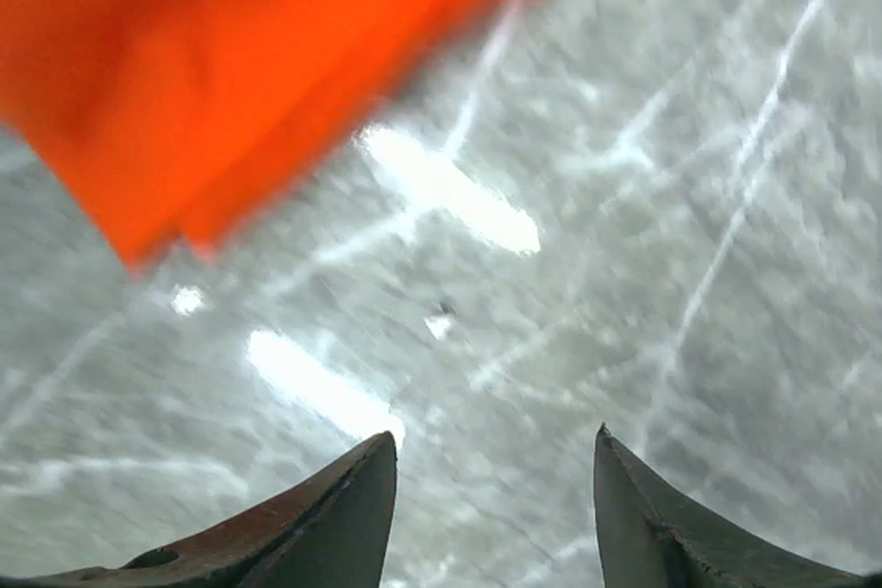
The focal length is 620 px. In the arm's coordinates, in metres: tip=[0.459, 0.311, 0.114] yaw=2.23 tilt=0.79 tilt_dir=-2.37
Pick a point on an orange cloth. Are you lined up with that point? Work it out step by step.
Orange cloth: at (173, 110)
Going straight down, the gripper lands at: (529, 398)
Error right in the image ≈ -0.137 m
Error up in the image ≈ 0.111 m
Image right, in the arm's axes = (cos(yaw), sin(yaw)) = (cos(2.23), sin(2.23)) = (-0.612, 0.790)
Image up, in the arm's axes = (-sin(yaw), cos(yaw)) = (-0.790, -0.612)
Move = error right · image right + error up · image up = -0.137 · (-0.612, 0.790) + 0.111 · (-0.790, -0.612) = (-0.004, -0.176) m
New position = tip + move = (0.459, 0.311) + (-0.004, -0.176) = (0.455, 0.135) m
Length of the move = √((-0.004)² + (-0.176)²) = 0.176 m
Lined up (within 0.02 m)? 0.176 ≥ 0.02, so no
